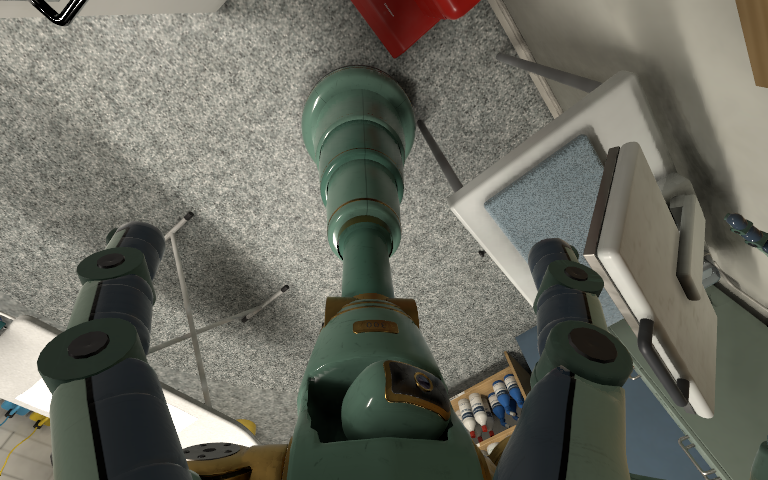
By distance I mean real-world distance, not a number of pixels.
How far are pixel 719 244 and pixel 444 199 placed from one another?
3.515 ft

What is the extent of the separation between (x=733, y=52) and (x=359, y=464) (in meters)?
0.827

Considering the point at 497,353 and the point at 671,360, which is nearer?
the point at 671,360

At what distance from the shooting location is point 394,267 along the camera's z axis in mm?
2103

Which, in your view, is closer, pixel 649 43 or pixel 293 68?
pixel 649 43

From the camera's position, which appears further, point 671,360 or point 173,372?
point 173,372

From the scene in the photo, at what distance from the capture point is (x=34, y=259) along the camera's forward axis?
1.917 metres

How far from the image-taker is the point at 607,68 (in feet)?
3.312

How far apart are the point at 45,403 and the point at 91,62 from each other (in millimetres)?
1260

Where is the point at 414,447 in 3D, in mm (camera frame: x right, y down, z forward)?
(28, 190, 342)

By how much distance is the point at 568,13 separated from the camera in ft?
3.281

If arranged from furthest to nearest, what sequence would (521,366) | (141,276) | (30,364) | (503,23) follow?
(521,366)
(503,23)
(30,364)
(141,276)

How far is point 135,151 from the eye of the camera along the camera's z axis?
5.464 feet

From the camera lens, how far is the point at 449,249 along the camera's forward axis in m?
2.064

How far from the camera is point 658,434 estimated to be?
1648 mm

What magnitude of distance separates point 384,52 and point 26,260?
2.076 meters

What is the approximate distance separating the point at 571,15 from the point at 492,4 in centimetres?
54.3

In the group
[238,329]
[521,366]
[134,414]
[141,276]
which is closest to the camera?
[134,414]

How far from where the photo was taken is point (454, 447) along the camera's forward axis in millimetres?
351

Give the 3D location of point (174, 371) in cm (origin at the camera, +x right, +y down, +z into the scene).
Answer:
(-136.2, 85.5, 242.2)

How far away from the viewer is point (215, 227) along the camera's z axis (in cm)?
189.3

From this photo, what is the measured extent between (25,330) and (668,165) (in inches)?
69.67

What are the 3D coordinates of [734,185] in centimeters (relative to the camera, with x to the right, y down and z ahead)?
(79.8, -12.4, 84.8)
